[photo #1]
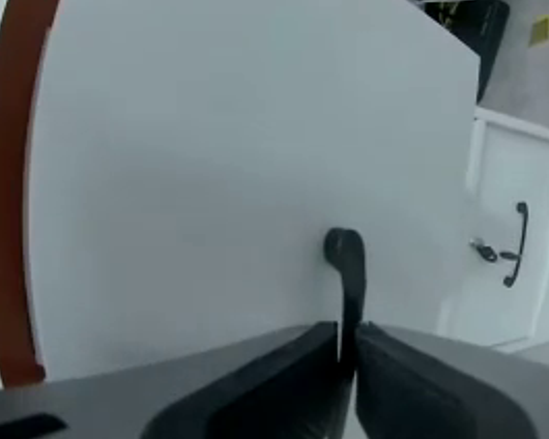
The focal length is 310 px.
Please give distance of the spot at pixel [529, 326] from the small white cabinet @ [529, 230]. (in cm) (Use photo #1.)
Approximately 15.8 centimeters
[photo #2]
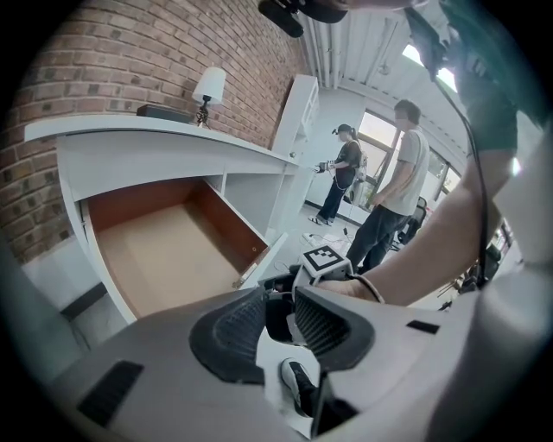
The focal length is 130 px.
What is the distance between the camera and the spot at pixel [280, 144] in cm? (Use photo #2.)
Approximately 150.9 centimeters
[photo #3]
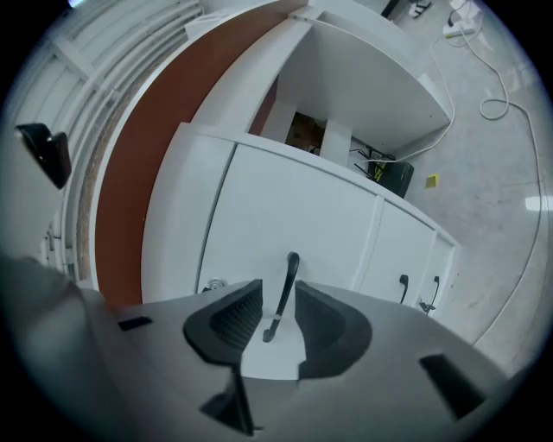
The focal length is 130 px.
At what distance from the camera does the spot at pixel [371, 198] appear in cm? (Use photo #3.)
Approximately 13.2 centimeters
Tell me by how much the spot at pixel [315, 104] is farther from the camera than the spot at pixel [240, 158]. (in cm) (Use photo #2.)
Approximately 122.8 centimeters
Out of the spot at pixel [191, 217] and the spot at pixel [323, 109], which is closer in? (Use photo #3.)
The spot at pixel [191, 217]
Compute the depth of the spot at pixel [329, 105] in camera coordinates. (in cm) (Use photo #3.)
Approximately 47.1 centimeters
